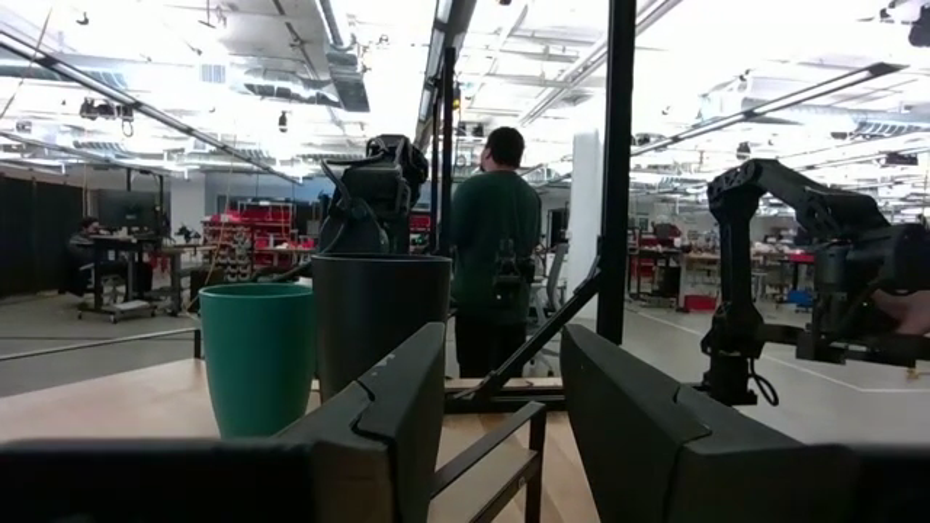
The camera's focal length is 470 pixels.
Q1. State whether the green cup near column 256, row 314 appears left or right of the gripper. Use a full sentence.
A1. Relative to the end effector, the green cup near column 256, row 314 falls on the left.

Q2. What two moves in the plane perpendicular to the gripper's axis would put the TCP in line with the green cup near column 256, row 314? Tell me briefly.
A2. It's 5.7in to the left and 2.9in down.

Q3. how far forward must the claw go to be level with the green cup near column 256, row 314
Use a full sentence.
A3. The forward offset of the green cup near column 256, row 314 from the gripper's fingertips along the gripper's axis is 6.7in.

